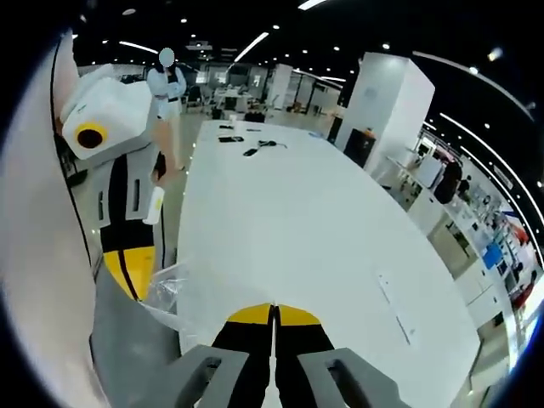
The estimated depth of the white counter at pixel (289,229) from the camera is 0.58 m.
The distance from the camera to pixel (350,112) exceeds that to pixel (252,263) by 2.29 m.
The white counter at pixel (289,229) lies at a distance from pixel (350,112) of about 3.31 m.
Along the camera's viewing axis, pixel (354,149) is 2.54 m out.
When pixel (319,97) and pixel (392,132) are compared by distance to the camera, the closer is pixel (392,132).
